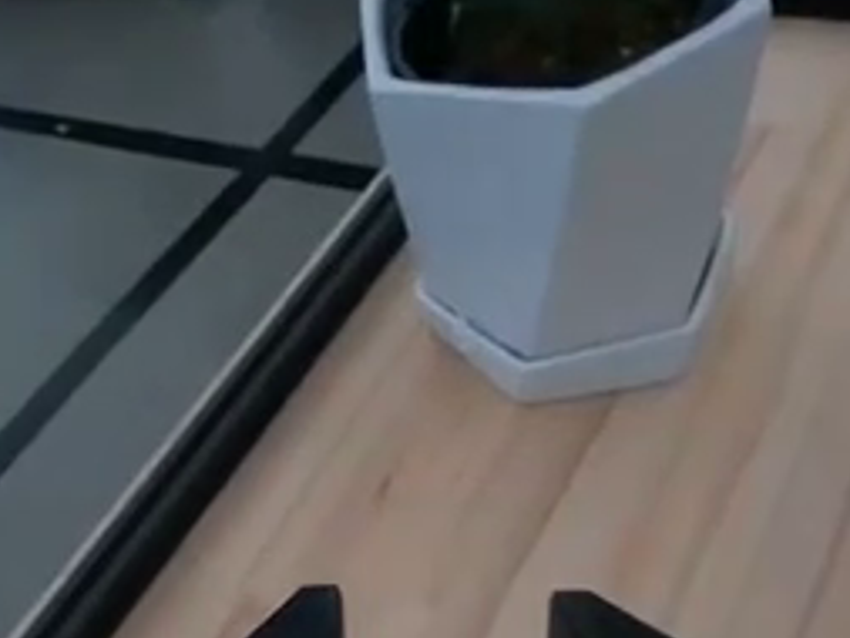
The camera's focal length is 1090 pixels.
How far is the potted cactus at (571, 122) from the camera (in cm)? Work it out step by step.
True span ≈ 12.2 cm
Edges: (377, 122), (744, 122)
Apparent span = 744 - 377 = 367 px
Distance from the camera = focal length · true span / apparent span = 1090 · 12.2 / 367 = 36.2 cm
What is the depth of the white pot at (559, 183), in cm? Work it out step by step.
True span ≈ 12.1 cm
Edges: (399, 201), (744, 126)
Apparent span = √((744 - 399)² + (201 - 126)²) = 353 px
Distance from the camera = focal length · true span / apparent span = 1090 · 12.1 / 353 = 37.4 cm
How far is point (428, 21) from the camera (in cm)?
38.3
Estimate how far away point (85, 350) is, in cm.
194.6
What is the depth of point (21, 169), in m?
2.40
